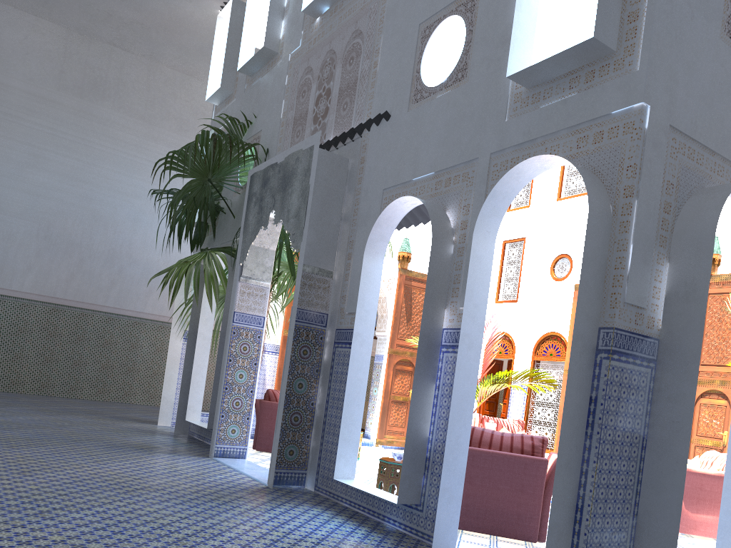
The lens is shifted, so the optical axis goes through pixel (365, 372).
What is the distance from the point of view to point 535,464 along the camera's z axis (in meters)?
3.82

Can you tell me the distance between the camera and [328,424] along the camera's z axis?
13.7 feet

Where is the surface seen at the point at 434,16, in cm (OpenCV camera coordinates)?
(41, -211, 371)

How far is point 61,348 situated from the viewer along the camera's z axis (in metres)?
9.01

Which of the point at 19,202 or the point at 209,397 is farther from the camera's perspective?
the point at 209,397

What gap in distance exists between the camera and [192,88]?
32.2 feet

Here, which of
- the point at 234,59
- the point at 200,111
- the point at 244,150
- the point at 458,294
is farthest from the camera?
the point at 200,111

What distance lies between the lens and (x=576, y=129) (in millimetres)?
2707

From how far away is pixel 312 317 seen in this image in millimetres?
4280

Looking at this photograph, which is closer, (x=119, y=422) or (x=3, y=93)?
(x=119, y=422)

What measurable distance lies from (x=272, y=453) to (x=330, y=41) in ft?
10.5

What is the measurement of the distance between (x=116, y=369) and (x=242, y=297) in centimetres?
512

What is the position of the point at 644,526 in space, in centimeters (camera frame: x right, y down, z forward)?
(114, 63, 255)

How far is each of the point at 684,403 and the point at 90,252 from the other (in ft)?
28.6

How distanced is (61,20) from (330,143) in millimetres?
6441

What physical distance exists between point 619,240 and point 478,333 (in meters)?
0.79

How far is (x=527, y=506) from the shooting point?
12.7 feet

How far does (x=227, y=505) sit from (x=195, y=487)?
18.3 inches

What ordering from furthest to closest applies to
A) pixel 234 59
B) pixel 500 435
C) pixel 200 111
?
pixel 200 111 > pixel 234 59 > pixel 500 435

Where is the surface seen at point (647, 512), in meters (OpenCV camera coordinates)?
(1.15, 0.57, 2.55)

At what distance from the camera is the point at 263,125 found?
5820 mm

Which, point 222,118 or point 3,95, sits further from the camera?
point 3,95

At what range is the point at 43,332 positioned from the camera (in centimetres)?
887
